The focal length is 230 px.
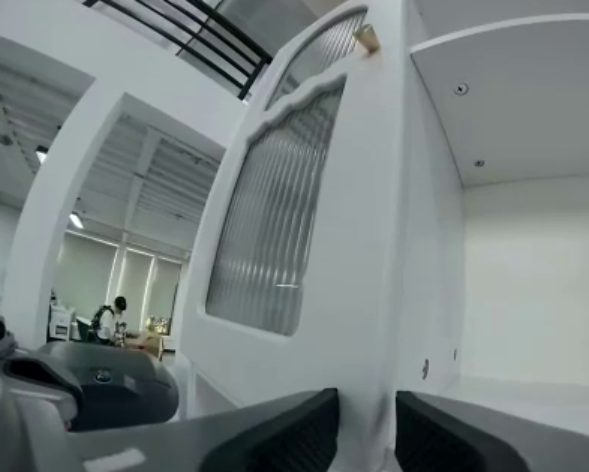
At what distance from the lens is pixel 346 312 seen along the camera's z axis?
110mm

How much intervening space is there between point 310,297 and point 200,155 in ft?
6.00

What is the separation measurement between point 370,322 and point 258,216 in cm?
16.3

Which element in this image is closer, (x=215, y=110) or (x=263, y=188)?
(x=263, y=188)

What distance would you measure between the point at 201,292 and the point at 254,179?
0.457 ft

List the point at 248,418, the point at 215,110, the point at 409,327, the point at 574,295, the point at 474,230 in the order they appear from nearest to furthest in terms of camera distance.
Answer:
the point at 248,418, the point at 409,327, the point at 574,295, the point at 474,230, the point at 215,110

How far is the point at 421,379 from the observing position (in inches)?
4.34

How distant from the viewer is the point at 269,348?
0.14m

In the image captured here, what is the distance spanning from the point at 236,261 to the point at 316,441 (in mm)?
186

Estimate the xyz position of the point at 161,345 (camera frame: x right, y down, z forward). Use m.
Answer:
(-3.095, 2.222, 4.626)

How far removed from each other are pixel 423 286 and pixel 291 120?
0.23 m

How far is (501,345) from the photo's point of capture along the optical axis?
0.602ft

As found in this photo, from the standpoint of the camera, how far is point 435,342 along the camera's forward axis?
0.426ft

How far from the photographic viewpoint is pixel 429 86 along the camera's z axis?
18.6 centimetres

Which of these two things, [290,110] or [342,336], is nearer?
[342,336]

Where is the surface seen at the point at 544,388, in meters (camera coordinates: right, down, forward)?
(0.281, 0.168, 0.116)

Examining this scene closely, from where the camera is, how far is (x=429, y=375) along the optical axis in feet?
0.39

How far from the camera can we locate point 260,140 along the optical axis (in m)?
0.31

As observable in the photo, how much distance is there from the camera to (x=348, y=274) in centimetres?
11.7

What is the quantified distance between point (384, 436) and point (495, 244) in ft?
0.97

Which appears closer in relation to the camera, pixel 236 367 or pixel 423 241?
pixel 423 241

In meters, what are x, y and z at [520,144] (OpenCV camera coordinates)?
(0.253, -0.129, 0.183)

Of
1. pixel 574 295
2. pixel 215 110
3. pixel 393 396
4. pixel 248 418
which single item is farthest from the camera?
pixel 215 110
